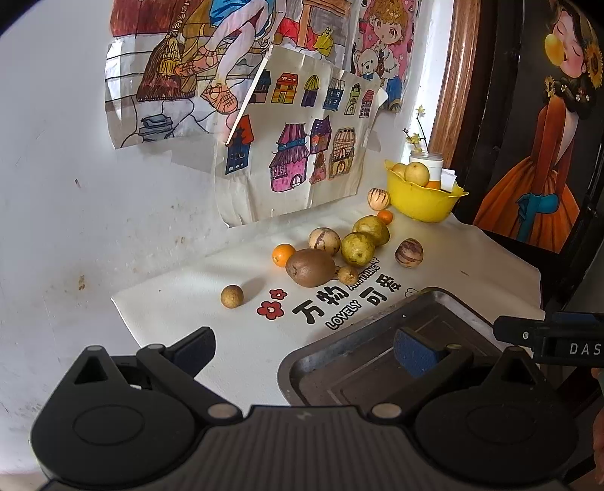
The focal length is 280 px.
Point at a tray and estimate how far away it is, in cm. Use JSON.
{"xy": [351, 365], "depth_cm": 27.4}
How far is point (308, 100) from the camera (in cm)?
37.9
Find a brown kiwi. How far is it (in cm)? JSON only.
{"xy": [311, 268], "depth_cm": 35.3}
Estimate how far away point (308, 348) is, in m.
0.265
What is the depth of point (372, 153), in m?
0.609
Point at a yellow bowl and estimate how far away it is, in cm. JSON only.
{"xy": [429, 205], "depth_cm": 57.2}
